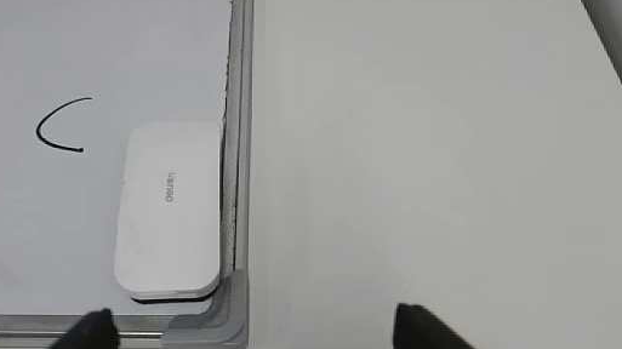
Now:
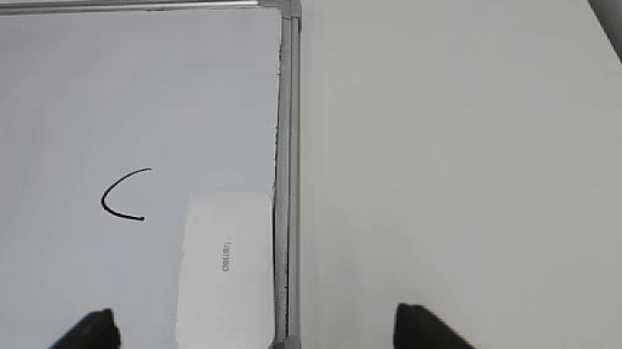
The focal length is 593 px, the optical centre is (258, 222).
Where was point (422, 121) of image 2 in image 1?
[379, 54]
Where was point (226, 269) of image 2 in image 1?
[169, 200]
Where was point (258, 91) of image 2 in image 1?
[209, 19]
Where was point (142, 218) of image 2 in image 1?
[81, 150]
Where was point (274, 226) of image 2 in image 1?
[223, 157]
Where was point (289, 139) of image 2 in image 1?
[240, 70]
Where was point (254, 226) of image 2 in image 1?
[200, 156]
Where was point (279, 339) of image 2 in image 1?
[226, 273]
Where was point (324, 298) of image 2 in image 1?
[274, 232]
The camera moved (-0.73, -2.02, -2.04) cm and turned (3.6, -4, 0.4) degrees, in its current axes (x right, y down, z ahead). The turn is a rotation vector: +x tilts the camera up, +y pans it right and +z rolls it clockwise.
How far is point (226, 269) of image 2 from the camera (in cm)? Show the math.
In image 1: (169, 200)
Lens distortion: small
With the camera's turn undone = (169, 200) rotated by (-3.6, 4, -0.4) degrees = (211, 238)
Disparity in y = 238 - 269 = -31 px
Pixels from centre = 238 - 222 = 16 px
Depth = (focal length × move down - pixels from centre × move ahead) / disparity = (593 × (-2.02) - 16 × (-2.04)) / (-31) = (-1197.86 - (-32.64)) / (-31) = -1165.22 / (-31) = 37.6 cm
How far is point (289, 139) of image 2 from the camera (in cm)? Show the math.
In image 1: (240, 70)
Lens distortion: small
With the camera's turn undone = (240, 70) rotated by (-3.6, 4, -0.4) degrees = (280, 109)
Disparity in y = 109 - 139 = -30 px
Pixels from centre = 109 - 222 = -113 px
Depth = (focal length × move down - pixels from centre × move ahead) / disparity = (593 × (-2.02) - (-113) × (-2.04)) / (-30) = (-1197.86 - 230.52) / (-30) = -1428.38 / (-30) = 47.6 cm
